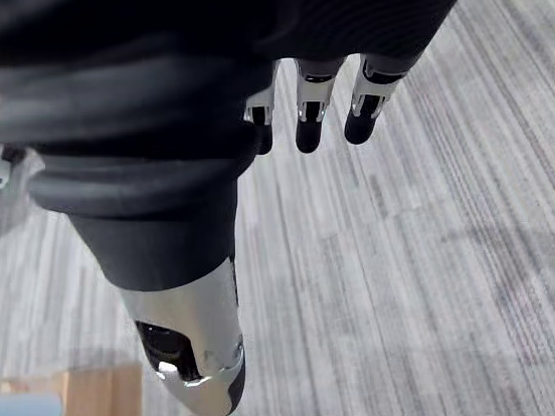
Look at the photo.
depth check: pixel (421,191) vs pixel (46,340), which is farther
pixel (46,340)

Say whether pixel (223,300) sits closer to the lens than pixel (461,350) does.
yep

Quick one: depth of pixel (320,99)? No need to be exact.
16 centimeters

